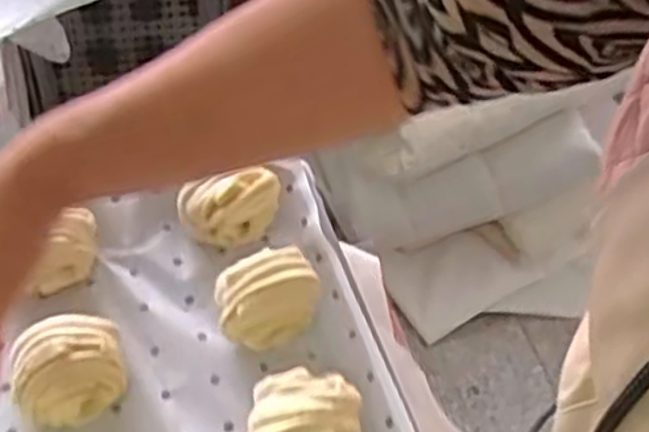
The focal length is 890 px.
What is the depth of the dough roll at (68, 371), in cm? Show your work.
Edges: (10, 371), (128, 371)
Physical size: about 7.5 cm
Apparent size = 128 - 10 = 118 px
Depth = focal length * physical size / apparent size = 890 * 7.5 / 118 = 56.6 cm
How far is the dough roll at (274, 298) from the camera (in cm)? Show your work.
Edges: (214, 295), (321, 295)
Physical size: about 7.1 cm
Apparent size = 321 - 214 = 107 px
Depth = focal length * physical size / apparent size = 890 * 7.1 / 107 = 59.1 cm
